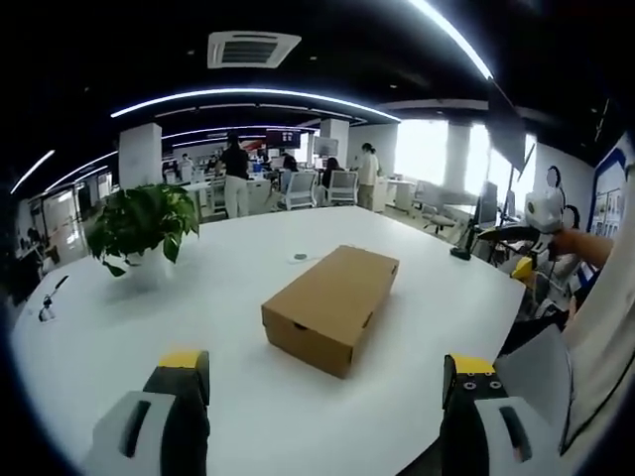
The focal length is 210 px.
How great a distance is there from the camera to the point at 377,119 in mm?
4811

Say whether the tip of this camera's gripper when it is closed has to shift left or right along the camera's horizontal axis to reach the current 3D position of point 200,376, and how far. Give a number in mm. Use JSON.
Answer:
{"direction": "left", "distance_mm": 58}

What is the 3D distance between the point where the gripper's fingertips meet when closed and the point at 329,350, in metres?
0.170

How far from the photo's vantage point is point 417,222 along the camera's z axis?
3.762 meters

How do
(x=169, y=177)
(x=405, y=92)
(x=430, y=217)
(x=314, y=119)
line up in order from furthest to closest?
(x=314, y=119) → (x=169, y=177) → (x=405, y=92) → (x=430, y=217)

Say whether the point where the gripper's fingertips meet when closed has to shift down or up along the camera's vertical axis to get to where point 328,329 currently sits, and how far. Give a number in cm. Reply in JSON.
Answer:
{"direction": "down", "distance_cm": 4.7}

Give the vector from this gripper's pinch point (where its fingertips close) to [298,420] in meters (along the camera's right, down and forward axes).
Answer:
(-0.038, 0.174, 0.100)

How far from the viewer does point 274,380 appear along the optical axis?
0.285 metres

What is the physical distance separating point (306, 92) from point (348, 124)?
2.555 m

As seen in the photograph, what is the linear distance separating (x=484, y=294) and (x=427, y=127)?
5.102 m

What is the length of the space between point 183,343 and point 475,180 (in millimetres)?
4873

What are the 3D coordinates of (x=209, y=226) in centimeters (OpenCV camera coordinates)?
(-59.0, -16.2, 92.6)

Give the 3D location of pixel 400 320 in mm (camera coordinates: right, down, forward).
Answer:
(160, 136, 425)

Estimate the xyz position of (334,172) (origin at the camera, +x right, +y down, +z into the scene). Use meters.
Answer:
(0.118, -1.343, 3.043)

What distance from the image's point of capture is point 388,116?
429.3 cm

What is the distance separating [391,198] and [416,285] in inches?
178.63

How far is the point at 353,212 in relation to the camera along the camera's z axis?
4.040 ft

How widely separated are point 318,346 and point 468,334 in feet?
1.140

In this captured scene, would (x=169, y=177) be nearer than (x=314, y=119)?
Yes

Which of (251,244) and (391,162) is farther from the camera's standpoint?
(391,162)

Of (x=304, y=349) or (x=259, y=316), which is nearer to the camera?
(x=304, y=349)

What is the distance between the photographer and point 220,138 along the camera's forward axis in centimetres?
524.6

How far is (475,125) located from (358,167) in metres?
2.892

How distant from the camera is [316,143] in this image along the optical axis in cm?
333.5

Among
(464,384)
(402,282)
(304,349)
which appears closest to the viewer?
(464,384)

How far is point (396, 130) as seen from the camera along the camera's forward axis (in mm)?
4597

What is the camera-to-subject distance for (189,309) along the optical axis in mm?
403
